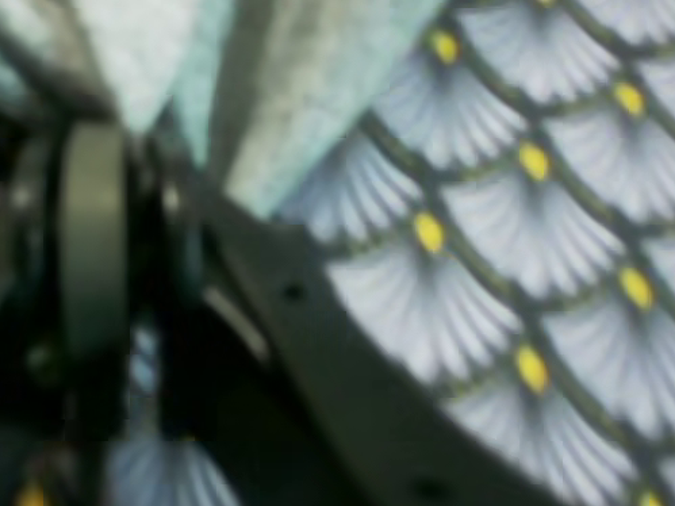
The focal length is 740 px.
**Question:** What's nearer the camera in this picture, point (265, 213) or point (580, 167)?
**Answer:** Point (265, 213)

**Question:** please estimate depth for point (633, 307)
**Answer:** Around 0.149 m

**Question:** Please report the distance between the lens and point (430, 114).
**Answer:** Around 0.147 m

